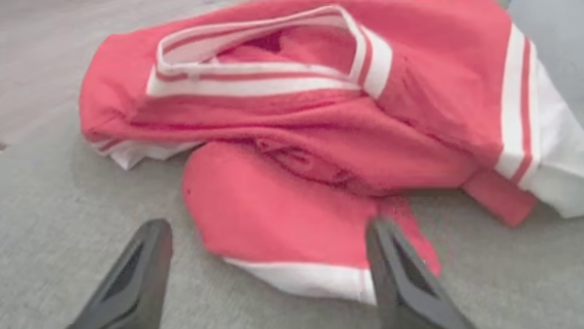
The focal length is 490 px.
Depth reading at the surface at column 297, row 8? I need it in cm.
30.3
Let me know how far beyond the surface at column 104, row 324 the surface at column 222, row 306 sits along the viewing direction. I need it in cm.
11.6
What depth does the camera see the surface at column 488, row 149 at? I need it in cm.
21.8
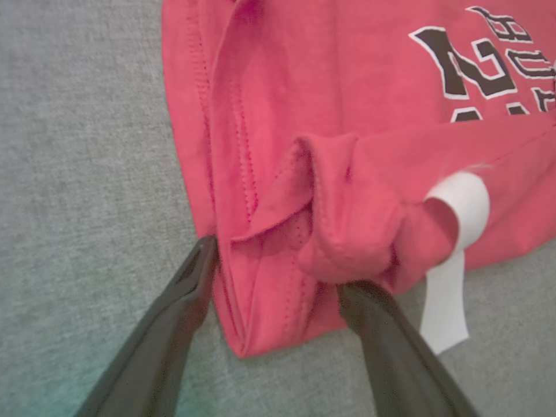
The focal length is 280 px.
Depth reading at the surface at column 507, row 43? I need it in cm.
19.9
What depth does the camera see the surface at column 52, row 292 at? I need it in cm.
7.6
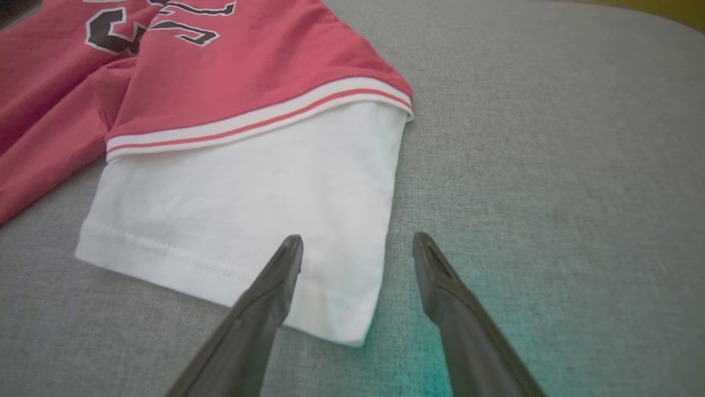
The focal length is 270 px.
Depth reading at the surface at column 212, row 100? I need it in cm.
15.6
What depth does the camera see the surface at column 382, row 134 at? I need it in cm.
14.1
